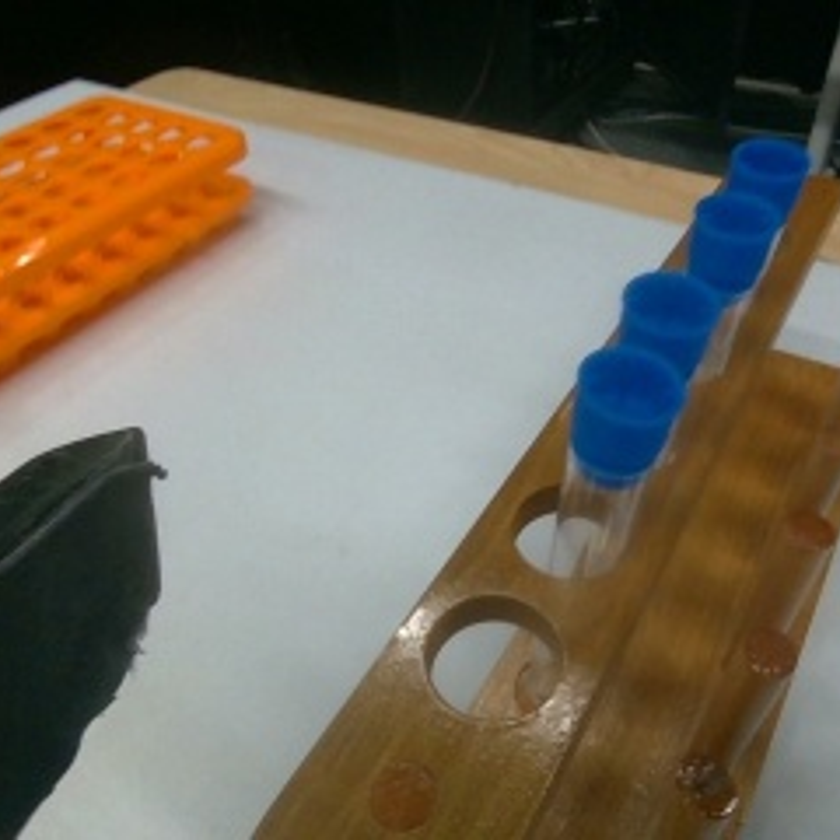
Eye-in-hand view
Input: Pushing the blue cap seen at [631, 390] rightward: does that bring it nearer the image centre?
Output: no
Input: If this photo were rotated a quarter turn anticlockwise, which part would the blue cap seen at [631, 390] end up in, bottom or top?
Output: top
